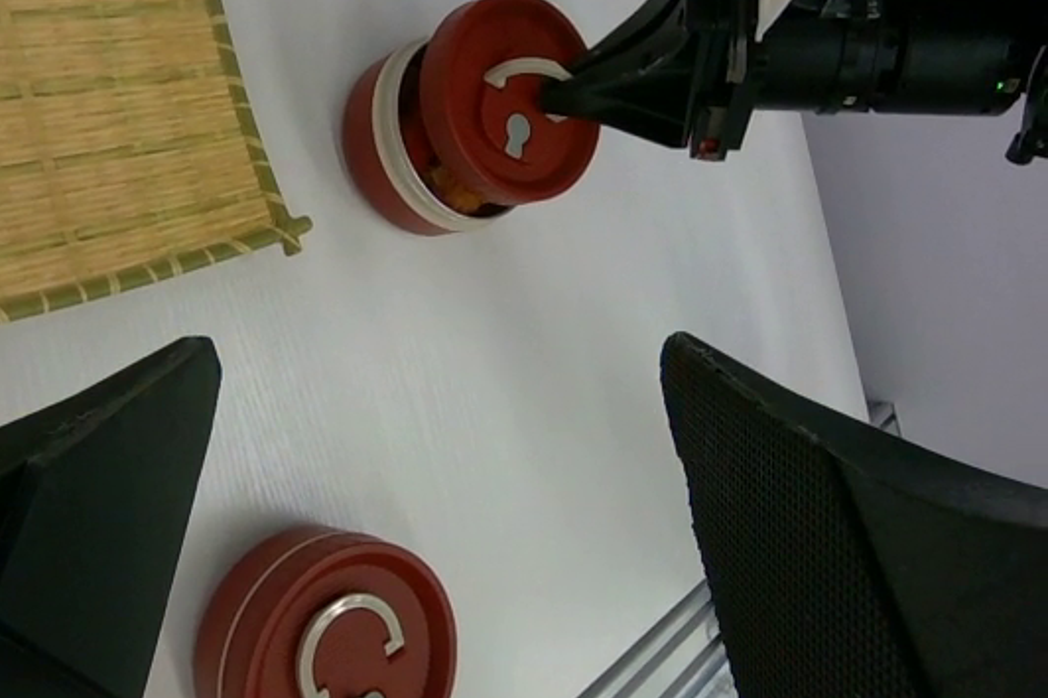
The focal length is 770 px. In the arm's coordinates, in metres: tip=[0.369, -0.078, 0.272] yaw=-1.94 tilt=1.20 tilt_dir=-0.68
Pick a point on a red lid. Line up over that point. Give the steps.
Red lid: pixel (327, 629)
Where the gripper would land: (89, 397)
Gap right in the picture ≈ 0.097 m
Gap up in the picture ≈ -0.101 m
Picture right, in the arm's axes = (cos(yaw), sin(yaw)) = (cos(-1.94), sin(-1.94)) = (-0.361, -0.933)
Picture up, in the arm's axes = (-sin(yaw), cos(yaw)) = (0.933, -0.361)
Move = gap right × picture right + gap up × picture up = 0.097 × (-0.361, -0.933) + (-0.101) × (0.933, -0.361) = (-0.129, -0.054) m
New position = tip + move = (0.369, -0.078) + (-0.129, -0.054) = (0.240, -0.132) m
Distance to move = √((-0.129)² + (-0.054)²) = 0.140 m
Lined up before the move (within 0.02 m)? 0.140 ≥ 0.02, so no
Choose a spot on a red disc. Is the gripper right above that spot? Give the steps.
Red disc: pixel (521, 156)
Where the gripper would land: (89, 397)
Gap right in the picture ≈ 0.187 m
Gap up in the picture ≈ 0.130 m
Picture right, in the arm's axes = (cos(yaw), sin(yaw)) = (cos(-1.94), sin(-1.94)) = (-0.361, -0.933)
Picture up, in the arm's axes = (-sin(yaw), cos(yaw)) = (0.933, -0.361)
Move = gap right × picture right + gap up × picture up = 0.187 × (-0.361, -0.933) + 0.130 × (0.933, -0.361) = (0.054, -0.221) m
New position = tip + move = (0.369, -0.078) + (0.054, -0.221) = (0.423, -0.299) m
Distance to move = √(0.054² + (-0.221)²) = 0.228 m
Lined up (within 0.02 m)? 0.228 ≥ 0.02, so no
